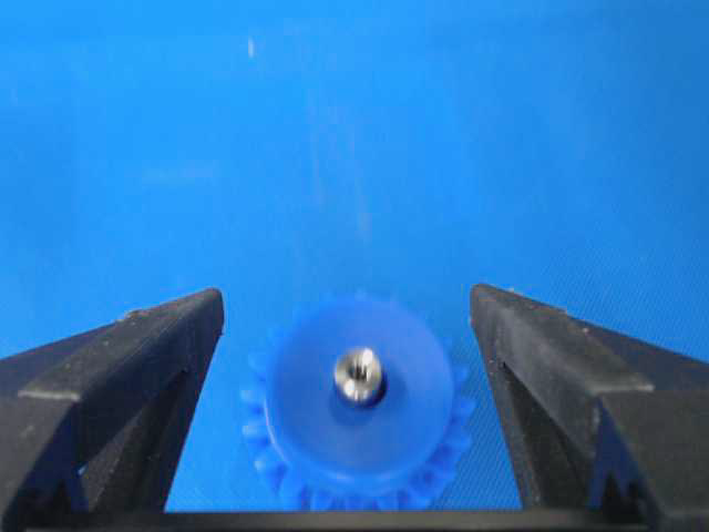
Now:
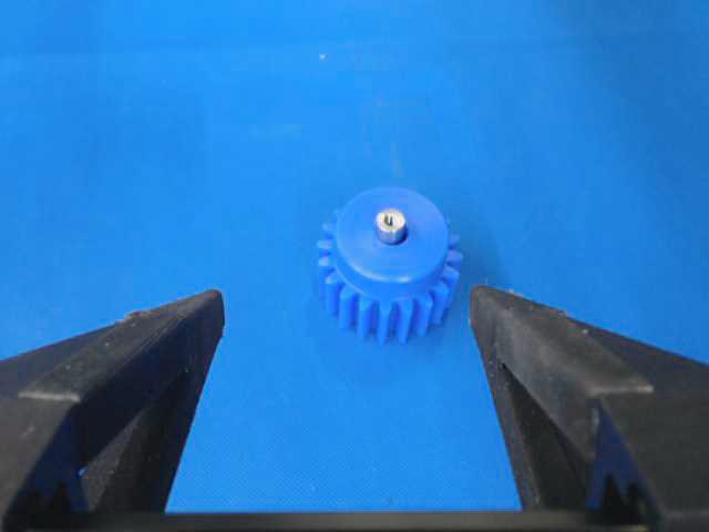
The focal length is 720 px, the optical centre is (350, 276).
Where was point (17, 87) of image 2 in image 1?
out of view
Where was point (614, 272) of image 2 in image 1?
hidden
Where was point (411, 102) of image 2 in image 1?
[382, 117]
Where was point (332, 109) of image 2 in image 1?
[266, 132]
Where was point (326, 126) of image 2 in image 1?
[256, 161]
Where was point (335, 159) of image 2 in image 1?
[271, 214]
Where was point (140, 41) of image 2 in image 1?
out of view
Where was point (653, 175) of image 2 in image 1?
out of view
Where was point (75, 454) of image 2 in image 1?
on the gripper
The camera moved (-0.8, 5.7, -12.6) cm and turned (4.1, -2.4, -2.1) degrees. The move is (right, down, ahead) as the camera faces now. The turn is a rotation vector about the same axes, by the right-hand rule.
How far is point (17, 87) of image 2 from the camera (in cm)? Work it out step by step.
Match in image 1: out of view, so can't triangulate
Depth ≈ 40.3 cm
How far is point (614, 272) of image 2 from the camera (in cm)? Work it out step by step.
Match in image 1: hidden, so can't triangulate
Depth ≈ 34.5 cm
